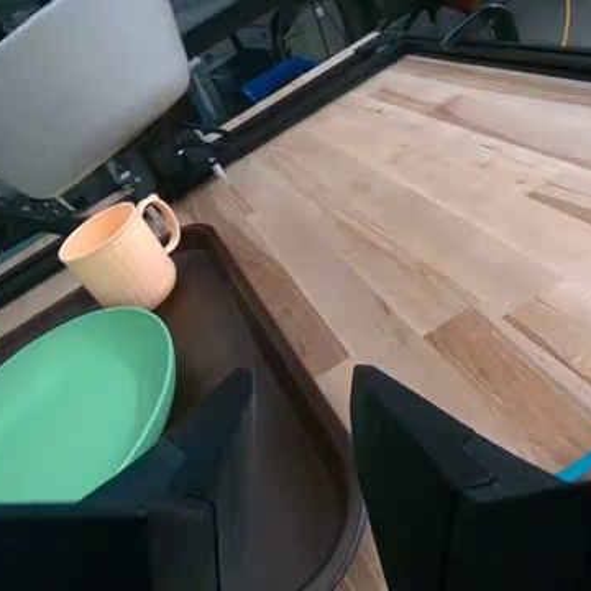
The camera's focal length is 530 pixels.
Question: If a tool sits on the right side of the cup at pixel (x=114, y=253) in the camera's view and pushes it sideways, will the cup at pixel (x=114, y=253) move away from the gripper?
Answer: yes

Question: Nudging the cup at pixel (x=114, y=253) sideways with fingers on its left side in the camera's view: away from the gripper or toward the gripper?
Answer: toward the gripper

